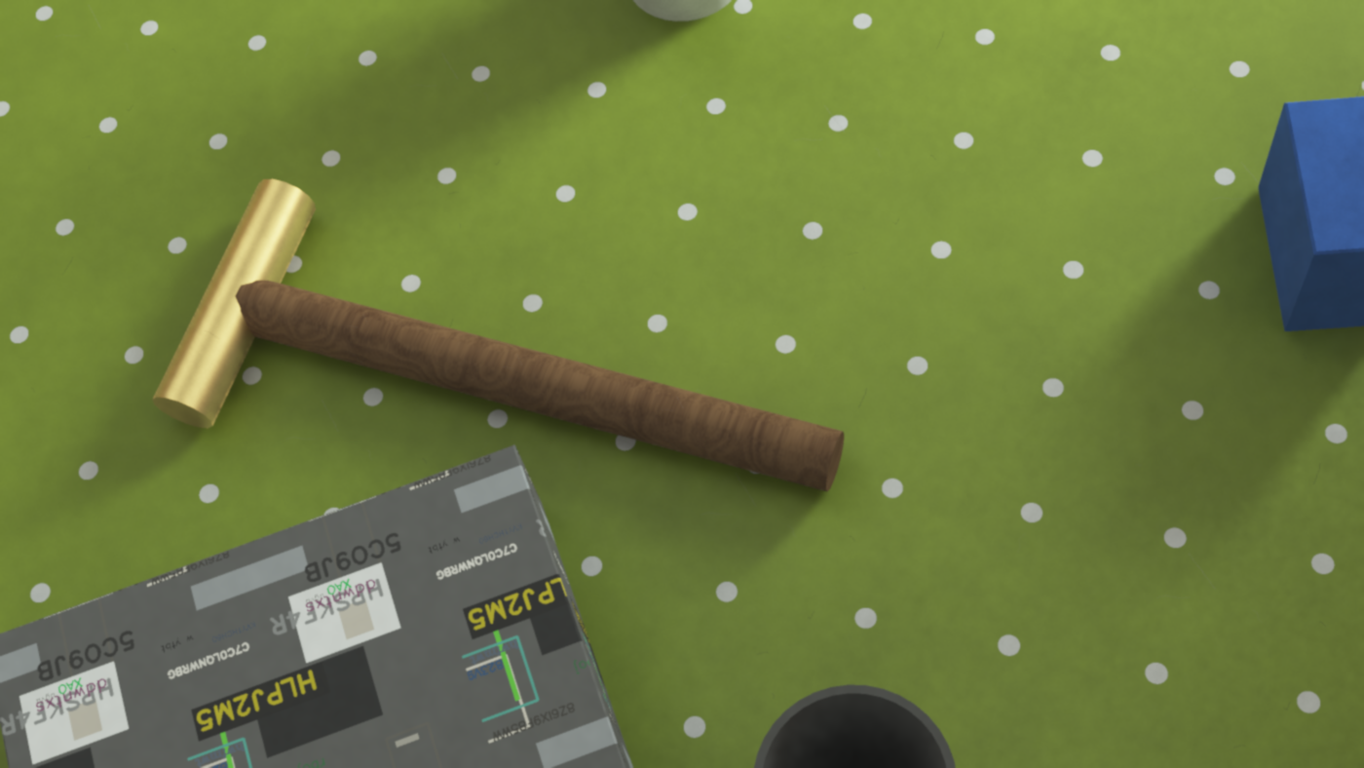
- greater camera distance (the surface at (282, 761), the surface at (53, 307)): surface at (53, 307)
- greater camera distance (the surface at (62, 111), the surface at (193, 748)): surface at (62, 111)
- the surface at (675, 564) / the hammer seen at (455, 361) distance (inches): 4.9
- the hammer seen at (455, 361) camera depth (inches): 30.8
